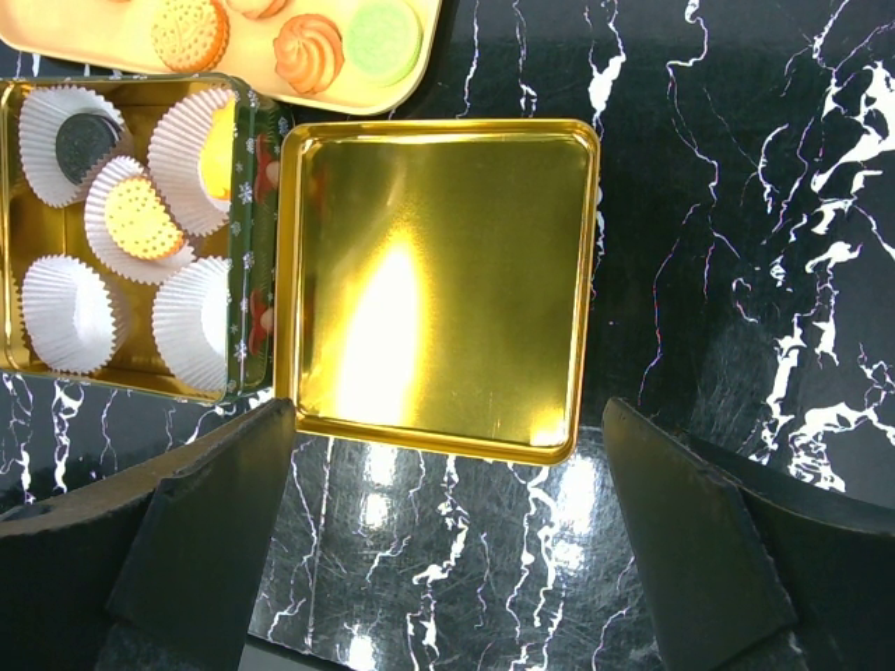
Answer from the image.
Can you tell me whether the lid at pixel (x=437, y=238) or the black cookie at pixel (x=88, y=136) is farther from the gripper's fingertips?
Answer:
black cookie
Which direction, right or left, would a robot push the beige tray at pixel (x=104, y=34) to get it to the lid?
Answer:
right
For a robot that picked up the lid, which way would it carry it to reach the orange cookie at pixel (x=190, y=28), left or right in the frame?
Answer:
left
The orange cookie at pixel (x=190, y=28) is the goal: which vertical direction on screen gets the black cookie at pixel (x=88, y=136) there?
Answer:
up
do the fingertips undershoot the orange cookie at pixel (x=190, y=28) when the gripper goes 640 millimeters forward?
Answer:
No
